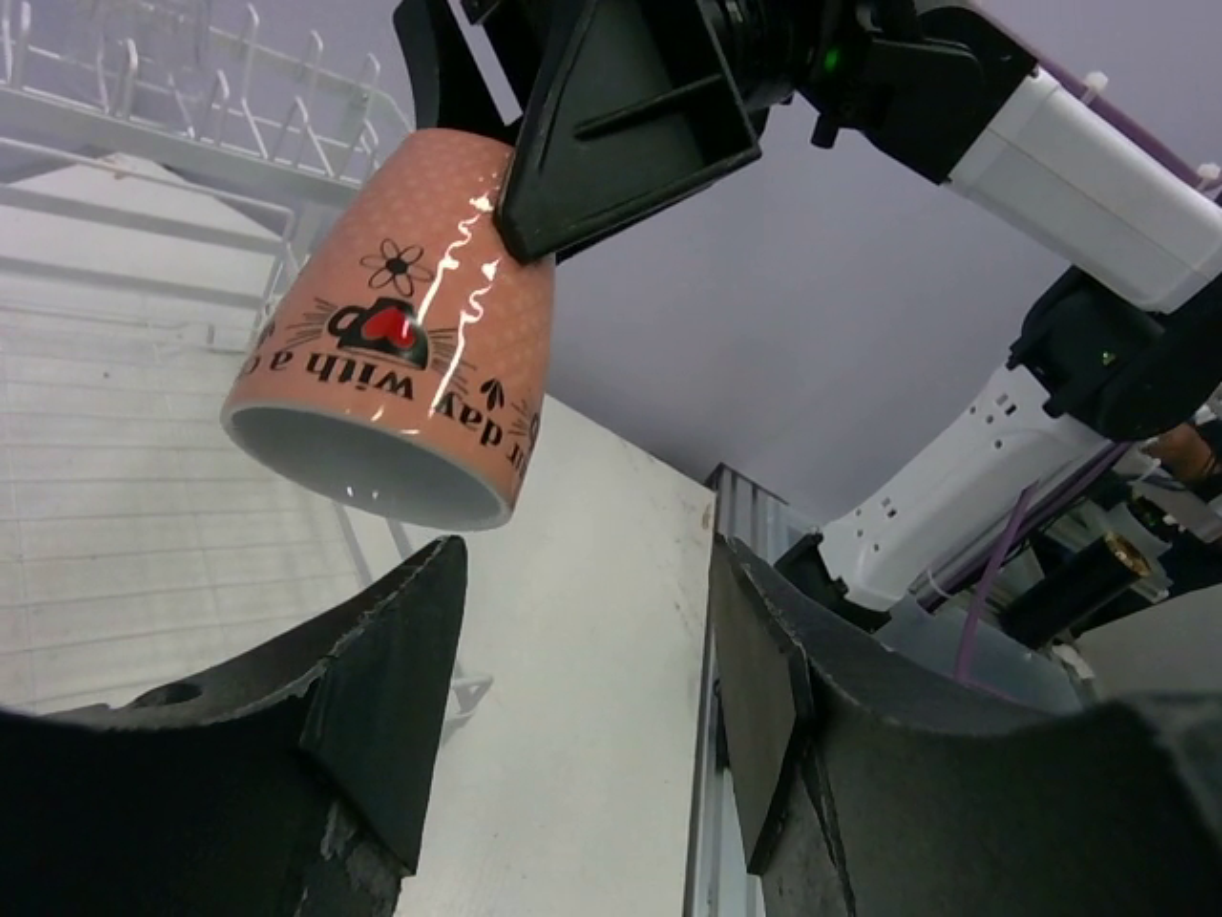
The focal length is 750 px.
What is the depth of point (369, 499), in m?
0.191
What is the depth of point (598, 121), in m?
0.188
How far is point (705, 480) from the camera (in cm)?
90.5
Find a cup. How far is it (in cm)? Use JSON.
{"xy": [388, 390], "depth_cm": 14.6}
